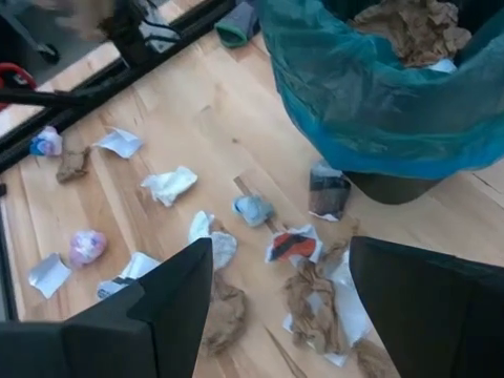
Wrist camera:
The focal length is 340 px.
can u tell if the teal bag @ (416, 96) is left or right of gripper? Right.
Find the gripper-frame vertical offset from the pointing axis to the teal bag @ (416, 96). Up: 3.9 centimeters.
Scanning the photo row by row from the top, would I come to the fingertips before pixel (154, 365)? Yes.
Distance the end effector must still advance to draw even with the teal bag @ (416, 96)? About 11.3 centimeters.
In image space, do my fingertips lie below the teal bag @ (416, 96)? Yes.
